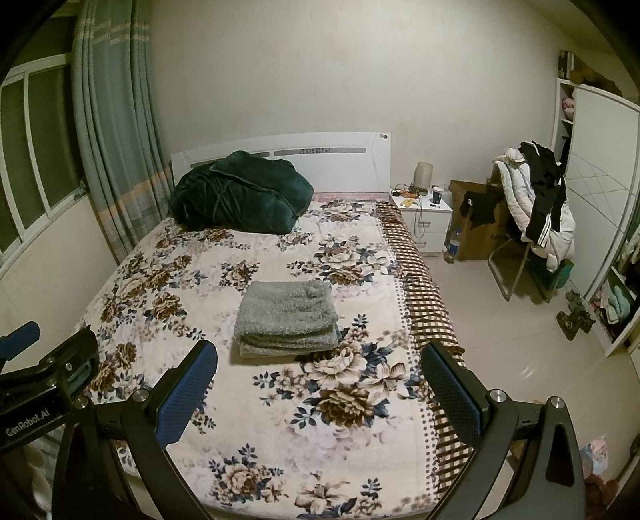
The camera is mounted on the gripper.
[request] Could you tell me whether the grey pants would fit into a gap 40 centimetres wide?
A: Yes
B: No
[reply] A: Yes
